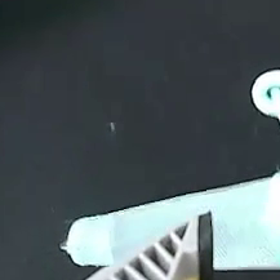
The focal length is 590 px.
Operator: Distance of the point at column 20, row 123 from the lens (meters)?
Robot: About 0.459 m
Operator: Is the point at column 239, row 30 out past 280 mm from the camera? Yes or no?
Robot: Yes
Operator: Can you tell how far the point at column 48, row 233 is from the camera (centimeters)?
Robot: About 40.6 cm
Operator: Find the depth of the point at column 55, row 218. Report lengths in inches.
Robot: About 16.2 in
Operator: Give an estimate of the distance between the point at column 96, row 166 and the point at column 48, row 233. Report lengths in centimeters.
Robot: About 5.6 cm
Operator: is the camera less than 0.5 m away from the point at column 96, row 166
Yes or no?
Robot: Yes
